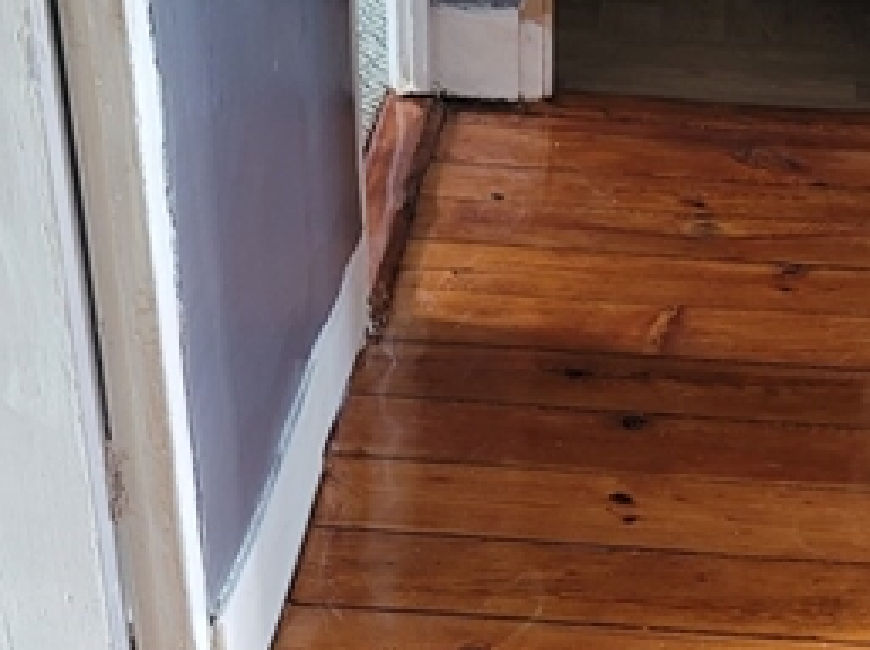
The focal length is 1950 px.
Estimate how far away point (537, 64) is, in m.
3.439
